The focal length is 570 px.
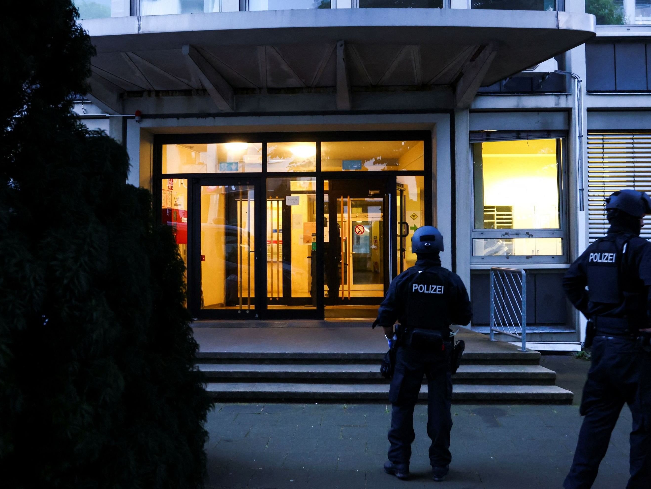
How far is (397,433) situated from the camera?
413cm

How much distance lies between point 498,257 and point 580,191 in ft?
5.20

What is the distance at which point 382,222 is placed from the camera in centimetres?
971

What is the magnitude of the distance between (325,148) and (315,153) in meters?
0.19

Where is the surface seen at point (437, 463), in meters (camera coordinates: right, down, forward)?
(0.80, 1.56, 4.07)

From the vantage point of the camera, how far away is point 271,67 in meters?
8.17

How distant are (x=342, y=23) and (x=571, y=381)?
5.20 m

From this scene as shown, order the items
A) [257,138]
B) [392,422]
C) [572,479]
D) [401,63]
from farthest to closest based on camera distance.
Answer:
[257,138]
[401,63]
[392,422]
[572,479]

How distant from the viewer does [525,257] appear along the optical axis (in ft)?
29.2

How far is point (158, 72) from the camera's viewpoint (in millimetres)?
8415

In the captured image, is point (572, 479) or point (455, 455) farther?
point (455, 455)

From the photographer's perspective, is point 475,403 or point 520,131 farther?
point 520,131

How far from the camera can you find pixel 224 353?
687cm

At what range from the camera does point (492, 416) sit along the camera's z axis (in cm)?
567

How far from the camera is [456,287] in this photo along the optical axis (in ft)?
13.8

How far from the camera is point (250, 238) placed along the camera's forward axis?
9766 millimetres

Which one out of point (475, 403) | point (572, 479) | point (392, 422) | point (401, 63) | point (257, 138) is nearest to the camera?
point (572, 479)

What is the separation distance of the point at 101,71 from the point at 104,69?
0.09 metres

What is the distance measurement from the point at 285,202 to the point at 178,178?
1885mm

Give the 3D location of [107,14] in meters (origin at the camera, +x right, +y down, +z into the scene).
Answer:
(-3.51, -3.70, 9.38)

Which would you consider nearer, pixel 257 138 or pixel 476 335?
pixel 476 335

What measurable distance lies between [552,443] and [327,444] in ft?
6.36

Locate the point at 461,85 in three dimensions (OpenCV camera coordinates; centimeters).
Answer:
(203, -238, 847)
